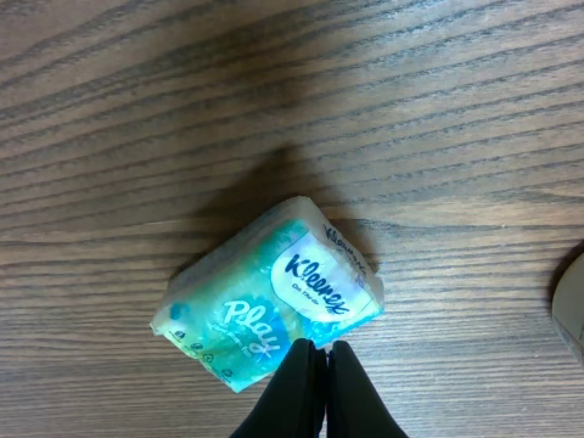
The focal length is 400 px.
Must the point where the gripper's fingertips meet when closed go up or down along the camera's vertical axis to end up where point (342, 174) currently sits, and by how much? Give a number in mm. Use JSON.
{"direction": "up", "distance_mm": 50}

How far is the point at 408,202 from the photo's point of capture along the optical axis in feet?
0.487

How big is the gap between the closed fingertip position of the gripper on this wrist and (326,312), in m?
0.045

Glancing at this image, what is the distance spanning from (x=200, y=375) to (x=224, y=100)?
135 mm

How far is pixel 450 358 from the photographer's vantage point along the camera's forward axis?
18.3cm

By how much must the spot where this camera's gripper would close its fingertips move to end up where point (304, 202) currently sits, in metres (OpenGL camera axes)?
(-0.001, 0.040, -0.046)

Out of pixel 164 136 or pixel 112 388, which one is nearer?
pixel 164 136

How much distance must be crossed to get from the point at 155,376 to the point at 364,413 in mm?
169

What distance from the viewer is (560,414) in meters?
0.195

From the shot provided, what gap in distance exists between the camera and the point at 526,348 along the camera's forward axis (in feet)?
0.579

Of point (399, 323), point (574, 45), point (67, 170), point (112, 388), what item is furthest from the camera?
point (112, 388)

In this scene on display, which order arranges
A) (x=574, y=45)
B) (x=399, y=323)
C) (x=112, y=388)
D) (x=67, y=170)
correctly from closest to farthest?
(x=574, y=45), (x=67, y=170), (x=399, y=323), (x=112, y=388)

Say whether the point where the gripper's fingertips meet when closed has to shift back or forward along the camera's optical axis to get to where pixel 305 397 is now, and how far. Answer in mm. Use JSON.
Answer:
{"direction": "back", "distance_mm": 27}

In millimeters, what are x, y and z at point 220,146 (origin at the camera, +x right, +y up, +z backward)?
(-25, 26, -145)

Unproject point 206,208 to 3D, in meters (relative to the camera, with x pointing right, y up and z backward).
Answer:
(-0.033, 0.004, -0.156)

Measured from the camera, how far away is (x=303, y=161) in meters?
0.145

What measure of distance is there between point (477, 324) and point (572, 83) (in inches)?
4.13

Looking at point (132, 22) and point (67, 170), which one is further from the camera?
point (67, 170)

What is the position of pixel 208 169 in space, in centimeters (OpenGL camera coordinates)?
(-3.1, 1.8, -14.9)

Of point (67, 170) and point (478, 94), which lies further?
point (67, 170)

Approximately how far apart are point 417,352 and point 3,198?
0.615ft

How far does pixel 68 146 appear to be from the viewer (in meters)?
0.150

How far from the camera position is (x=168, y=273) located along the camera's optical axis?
0.564 ft

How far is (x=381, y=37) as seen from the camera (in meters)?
0.124

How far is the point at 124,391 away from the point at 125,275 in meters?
0.074

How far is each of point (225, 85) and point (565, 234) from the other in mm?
141

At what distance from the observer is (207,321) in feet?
0.476
